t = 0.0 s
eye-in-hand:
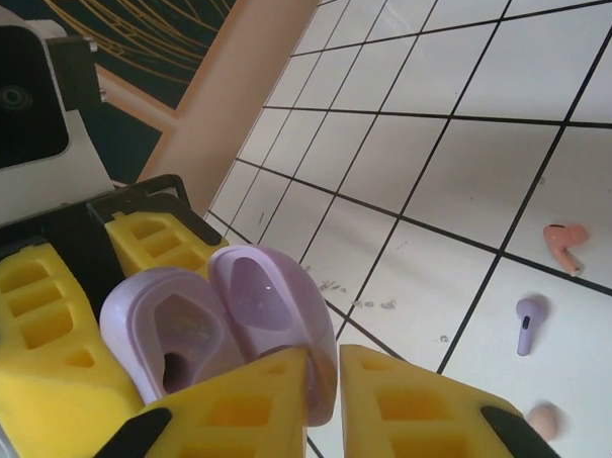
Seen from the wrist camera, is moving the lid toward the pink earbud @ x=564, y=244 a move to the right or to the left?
right
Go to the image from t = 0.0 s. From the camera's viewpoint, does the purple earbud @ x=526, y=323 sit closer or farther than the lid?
farther
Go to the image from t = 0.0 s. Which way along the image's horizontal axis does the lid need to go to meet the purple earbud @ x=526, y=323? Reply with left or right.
right
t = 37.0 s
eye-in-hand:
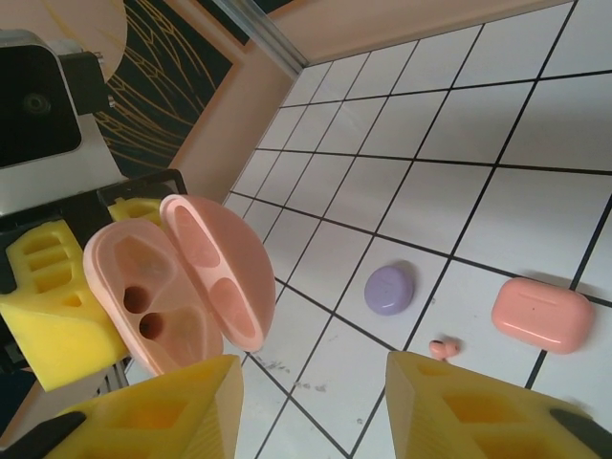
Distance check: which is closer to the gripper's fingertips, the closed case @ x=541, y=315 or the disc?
closed case
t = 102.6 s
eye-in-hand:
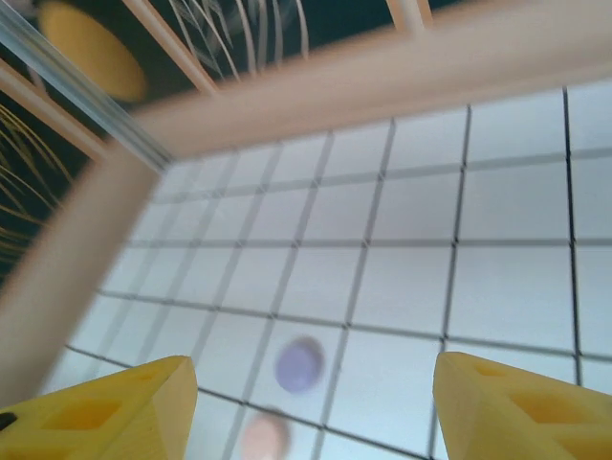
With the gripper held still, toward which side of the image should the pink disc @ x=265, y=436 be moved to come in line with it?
right
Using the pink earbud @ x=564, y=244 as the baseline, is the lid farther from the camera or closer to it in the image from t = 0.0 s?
closer
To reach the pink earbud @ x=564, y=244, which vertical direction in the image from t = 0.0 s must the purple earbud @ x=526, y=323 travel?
up
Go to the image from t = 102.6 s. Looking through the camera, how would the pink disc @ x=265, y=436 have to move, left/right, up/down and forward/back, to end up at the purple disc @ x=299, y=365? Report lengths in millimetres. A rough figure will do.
34 right, 68 up, 8 forward
